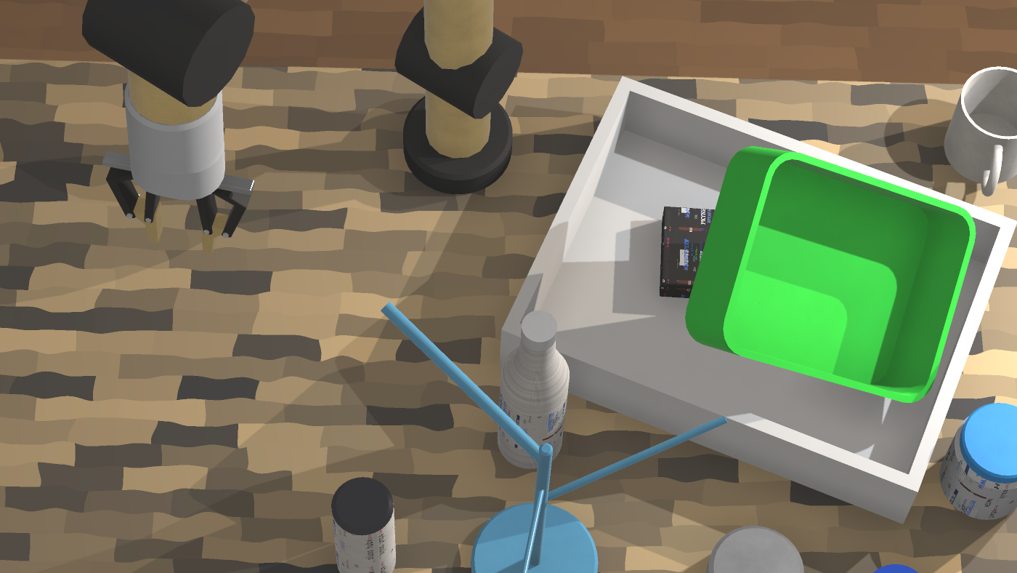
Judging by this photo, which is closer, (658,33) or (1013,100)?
(1013,100)

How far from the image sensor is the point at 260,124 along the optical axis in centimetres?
232.1

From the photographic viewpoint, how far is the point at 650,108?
227.4cm

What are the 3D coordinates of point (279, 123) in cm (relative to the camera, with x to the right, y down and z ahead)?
(-22.7, -16.1, 232.2)

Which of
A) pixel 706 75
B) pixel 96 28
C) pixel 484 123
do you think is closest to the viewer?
pixel 96 28

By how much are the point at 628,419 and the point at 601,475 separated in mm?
219

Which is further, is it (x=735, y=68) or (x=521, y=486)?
(x=735, y=68)

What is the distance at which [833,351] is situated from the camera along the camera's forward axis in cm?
217.2

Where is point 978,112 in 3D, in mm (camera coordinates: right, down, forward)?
(469, -174, 2342)

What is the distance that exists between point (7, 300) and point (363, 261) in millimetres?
339

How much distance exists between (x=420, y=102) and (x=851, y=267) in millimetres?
453

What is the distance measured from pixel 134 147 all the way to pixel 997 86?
0.963m

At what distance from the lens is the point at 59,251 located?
224.9cm

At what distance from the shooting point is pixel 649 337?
2.219 m

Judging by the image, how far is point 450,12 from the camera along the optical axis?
6.721 feet

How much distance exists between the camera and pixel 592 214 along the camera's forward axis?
7.480 ft

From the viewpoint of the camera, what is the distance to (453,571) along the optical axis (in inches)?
82.96

